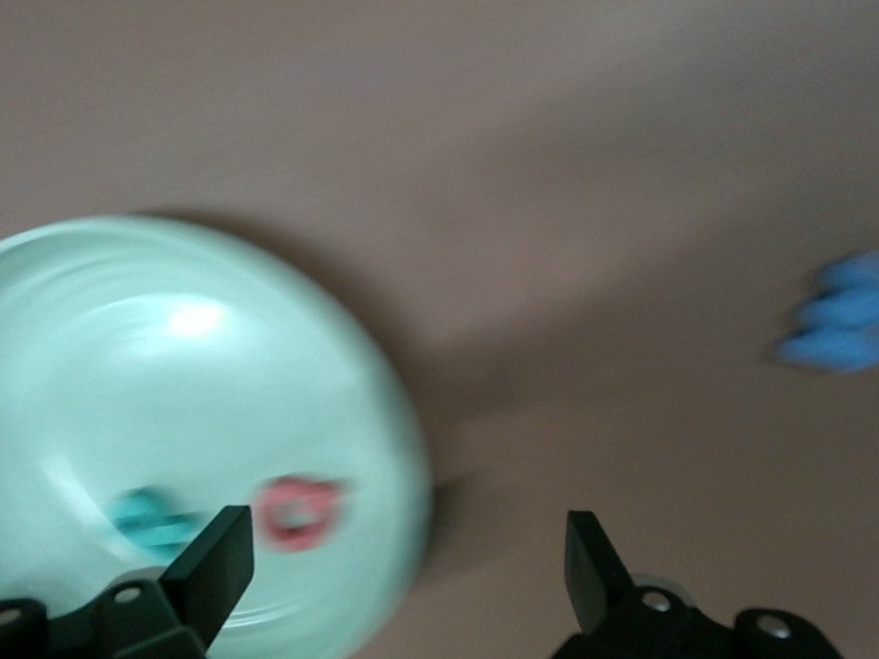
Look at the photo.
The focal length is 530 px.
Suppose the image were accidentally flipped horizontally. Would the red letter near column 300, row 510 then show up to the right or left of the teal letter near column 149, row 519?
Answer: Left
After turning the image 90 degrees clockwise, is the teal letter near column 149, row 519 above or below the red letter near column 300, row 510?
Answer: Above
